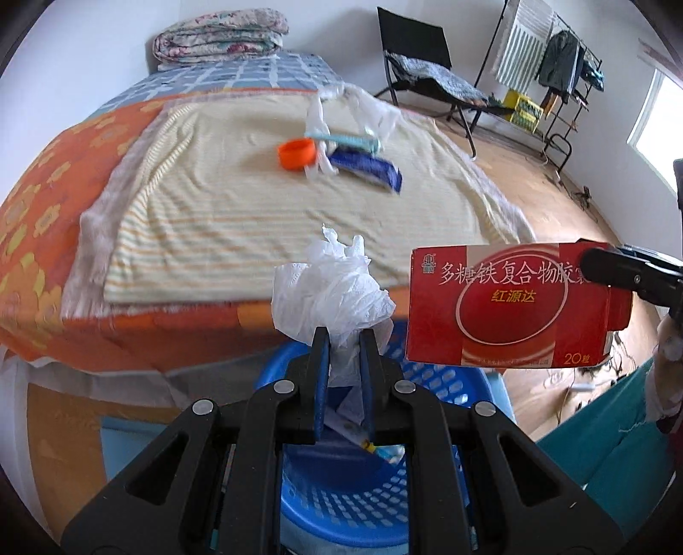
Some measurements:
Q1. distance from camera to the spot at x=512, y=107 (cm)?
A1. 146.0 cm.

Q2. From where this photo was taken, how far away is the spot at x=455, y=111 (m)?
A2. 1.376 m.

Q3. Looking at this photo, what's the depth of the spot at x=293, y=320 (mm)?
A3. 124 mm.

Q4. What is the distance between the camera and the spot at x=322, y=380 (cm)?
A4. 8.5 cm.

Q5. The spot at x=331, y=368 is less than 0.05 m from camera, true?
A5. No.

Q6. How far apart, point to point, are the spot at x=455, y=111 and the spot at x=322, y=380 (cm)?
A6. 183.2 cm.

